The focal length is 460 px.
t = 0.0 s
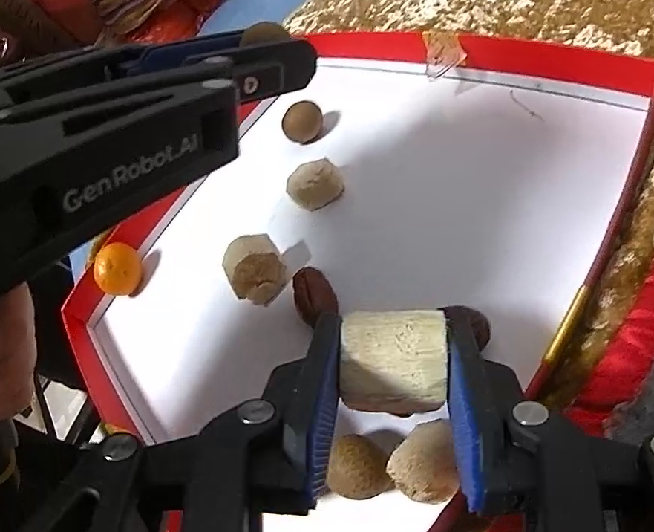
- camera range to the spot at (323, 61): 30.5 cm
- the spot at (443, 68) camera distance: 21.2 cm
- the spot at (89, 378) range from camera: 21.8 cm
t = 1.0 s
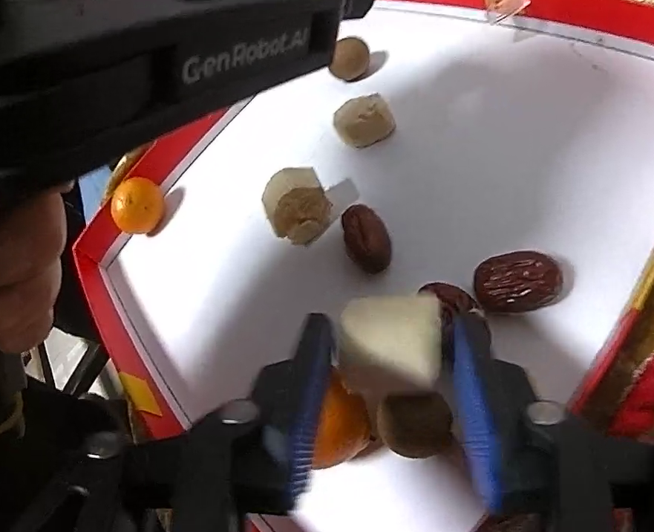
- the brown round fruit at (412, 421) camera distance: 11.5 cm
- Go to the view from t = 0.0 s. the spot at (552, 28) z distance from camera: 20.7 cm
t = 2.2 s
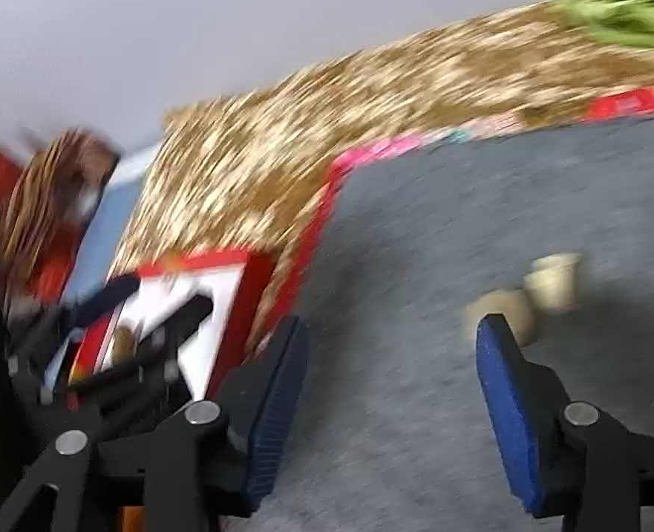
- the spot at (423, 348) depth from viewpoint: 21.0 cm
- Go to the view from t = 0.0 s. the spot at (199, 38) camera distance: 14.9 cm
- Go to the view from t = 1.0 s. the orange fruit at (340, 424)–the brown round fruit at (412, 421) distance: 2.1 cm
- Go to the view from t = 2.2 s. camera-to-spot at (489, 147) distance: 22.6 cm
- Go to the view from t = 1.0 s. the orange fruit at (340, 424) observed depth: 12.5 cm
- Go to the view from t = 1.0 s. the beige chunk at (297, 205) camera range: 17.8 cm
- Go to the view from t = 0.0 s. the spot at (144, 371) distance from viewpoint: 23.8 cm
